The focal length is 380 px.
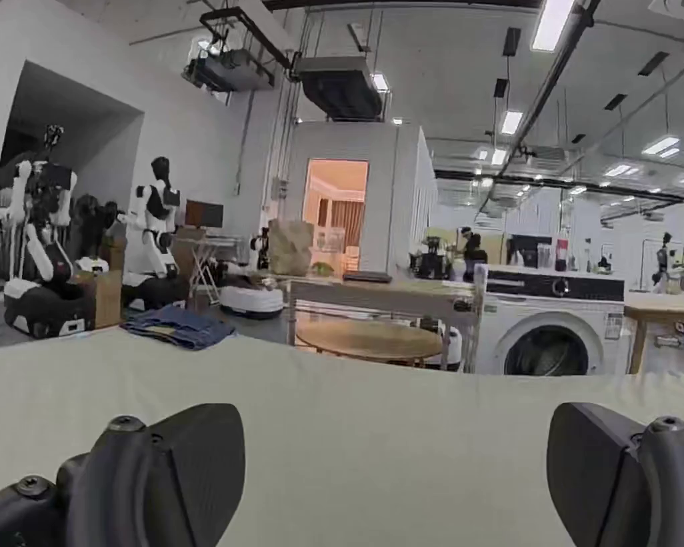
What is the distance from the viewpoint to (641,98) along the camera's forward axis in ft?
19.958

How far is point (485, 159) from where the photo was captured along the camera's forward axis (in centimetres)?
800.9

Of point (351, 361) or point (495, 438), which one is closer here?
point (495, 438)

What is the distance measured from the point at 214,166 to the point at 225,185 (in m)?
0.410

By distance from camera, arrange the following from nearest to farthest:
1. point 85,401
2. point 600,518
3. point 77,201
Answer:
1. point 600,518
2. point 85,401
3. point 77,201

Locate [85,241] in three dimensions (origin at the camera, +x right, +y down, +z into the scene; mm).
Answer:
(-3099, -299, 3930)

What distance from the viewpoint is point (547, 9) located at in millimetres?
2758

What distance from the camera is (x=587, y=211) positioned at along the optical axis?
7.103 meters

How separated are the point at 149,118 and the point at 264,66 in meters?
2.186

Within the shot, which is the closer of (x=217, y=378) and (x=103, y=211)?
(x=217, y=378)

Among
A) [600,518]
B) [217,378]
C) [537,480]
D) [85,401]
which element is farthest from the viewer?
[217,378]

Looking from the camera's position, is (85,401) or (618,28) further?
(618,28)

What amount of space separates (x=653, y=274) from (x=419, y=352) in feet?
20.589

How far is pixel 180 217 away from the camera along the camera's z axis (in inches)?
208.14

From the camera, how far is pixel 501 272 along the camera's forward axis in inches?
52.74

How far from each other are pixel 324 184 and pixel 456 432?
6.799 m

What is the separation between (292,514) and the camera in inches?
14.94

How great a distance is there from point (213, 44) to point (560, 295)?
5681 millimetres

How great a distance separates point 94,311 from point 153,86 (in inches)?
135.78

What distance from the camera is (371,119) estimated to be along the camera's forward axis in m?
6.436

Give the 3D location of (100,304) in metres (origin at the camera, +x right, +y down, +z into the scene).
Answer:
(-1.940, 0.290, 2.685)

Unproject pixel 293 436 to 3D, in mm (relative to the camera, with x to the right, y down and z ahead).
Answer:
(-81, 258, 571)

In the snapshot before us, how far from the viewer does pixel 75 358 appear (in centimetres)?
69.2
